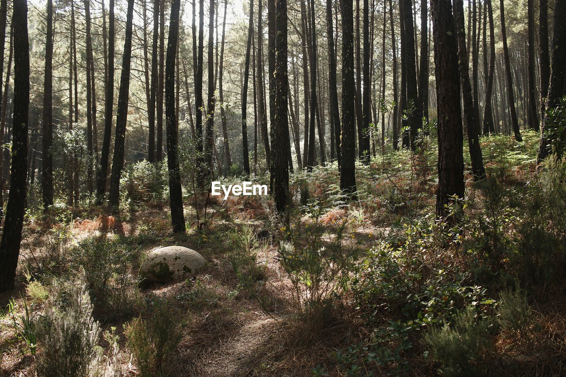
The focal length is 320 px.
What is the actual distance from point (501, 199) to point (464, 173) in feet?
16.3

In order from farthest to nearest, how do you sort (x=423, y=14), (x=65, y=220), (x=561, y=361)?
(x=423, y=14) → (x=65, y=220) → (x=561, y=361)

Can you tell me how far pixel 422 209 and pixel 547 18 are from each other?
927 centimetres

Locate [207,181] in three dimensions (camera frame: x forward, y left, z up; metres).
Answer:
(9.13, 2.14, 0.20)

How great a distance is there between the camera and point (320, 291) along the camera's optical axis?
380cm

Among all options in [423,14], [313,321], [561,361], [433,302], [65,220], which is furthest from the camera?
[423,14]

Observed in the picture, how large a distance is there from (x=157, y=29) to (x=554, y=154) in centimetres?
1568

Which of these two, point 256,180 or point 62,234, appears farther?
point 256,180

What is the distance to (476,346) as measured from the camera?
2004 millimetres

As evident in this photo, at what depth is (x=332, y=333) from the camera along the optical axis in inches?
119

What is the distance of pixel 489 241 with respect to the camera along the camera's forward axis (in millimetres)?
3100

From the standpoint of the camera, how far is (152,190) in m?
14.2

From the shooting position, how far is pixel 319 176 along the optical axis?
41.6ft

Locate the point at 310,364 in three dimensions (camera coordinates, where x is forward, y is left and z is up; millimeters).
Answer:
(2736, -230, -1491)

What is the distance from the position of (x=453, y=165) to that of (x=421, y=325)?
2405 millimetres

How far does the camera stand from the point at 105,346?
3.73 m

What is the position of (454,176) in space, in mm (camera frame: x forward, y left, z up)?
(4219, -2244, 162)

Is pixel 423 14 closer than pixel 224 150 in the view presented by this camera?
Yes

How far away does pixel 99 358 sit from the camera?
2.89m

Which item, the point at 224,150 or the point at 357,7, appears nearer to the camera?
the point at 357,7

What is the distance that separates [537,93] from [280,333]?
123 ft

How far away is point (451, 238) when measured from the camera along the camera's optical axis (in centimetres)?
360

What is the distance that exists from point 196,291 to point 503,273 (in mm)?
3758
